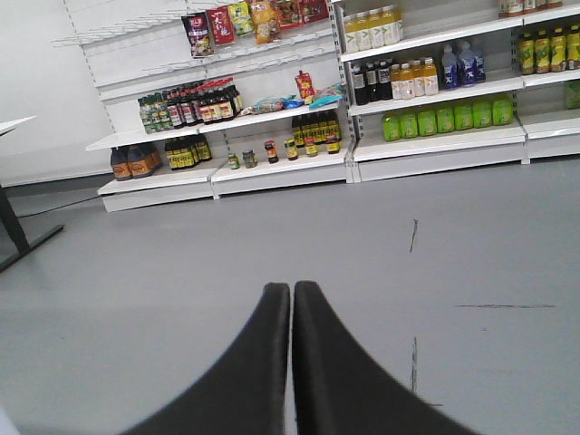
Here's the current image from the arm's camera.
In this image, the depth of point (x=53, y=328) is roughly 1.94 metres.
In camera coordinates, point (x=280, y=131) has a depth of 3.02 metres.
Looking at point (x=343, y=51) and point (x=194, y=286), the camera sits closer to point (x=194, y=286).
